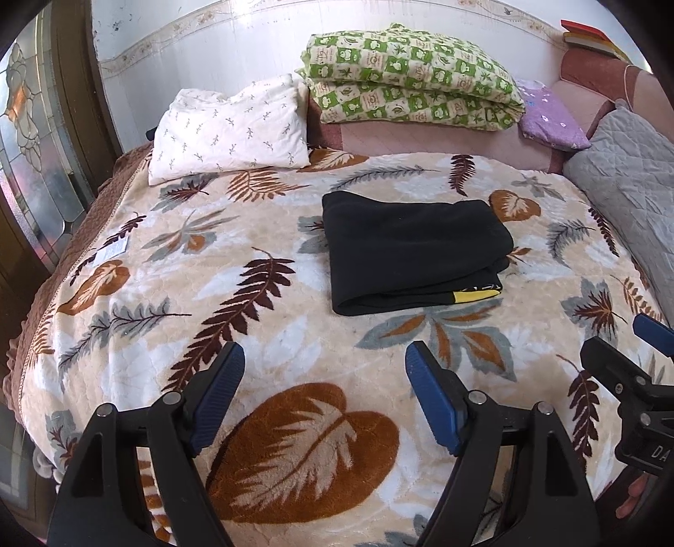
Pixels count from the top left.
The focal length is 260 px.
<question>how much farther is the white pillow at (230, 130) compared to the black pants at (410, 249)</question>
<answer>20.9 centimeters, approximately.</answer>
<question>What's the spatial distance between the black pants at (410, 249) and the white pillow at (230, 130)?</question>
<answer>Approximately 44.8 centimeters.</answer>
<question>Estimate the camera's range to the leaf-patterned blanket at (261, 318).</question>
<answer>Its depth is about 24.7 centimeters.</answer>
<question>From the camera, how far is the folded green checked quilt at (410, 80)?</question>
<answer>About 37.7 centimeters.</answer>
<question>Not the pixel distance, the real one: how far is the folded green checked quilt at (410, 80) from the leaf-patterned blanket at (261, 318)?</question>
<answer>Roughly 49.7 centimeters in a straight line.</answer>
